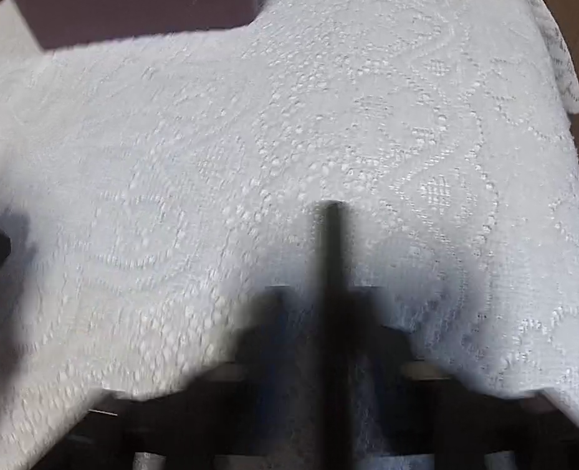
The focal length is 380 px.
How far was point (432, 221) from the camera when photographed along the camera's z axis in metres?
0.139

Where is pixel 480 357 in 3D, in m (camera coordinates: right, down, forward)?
(0.064, 0.044, 0.115)

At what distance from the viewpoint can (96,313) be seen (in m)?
0.136

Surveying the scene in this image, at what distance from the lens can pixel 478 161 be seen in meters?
0.147

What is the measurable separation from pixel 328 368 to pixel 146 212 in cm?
9.5

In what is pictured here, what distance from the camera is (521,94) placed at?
6.34 inches

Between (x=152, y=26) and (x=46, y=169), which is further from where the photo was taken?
(x=152, y=26)

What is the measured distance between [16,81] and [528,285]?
33.1cm

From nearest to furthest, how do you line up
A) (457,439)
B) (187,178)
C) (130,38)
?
(457,439) → (187,178) → (130,38)

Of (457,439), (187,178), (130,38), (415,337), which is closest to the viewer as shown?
(457,439)

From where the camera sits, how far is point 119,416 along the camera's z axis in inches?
2.82

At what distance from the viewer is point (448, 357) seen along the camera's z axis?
0.384 feet

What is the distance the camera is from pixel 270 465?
0.357 ft

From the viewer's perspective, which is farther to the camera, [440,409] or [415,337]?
[415,337]

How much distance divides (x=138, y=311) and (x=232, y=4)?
16.9 cm

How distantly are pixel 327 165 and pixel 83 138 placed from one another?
0.128 meters

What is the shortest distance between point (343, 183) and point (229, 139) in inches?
2.18

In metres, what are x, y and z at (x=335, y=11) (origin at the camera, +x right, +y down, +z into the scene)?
(0.026, -0.134, 0.202)

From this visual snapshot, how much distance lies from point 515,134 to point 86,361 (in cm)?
20.8

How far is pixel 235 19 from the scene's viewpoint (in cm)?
19.7

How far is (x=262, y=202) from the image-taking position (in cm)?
15.0

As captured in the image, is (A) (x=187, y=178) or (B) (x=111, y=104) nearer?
(A) (x=187, y=178)

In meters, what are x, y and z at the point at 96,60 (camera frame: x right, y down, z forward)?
(-0.128, -0.108, 0.206)
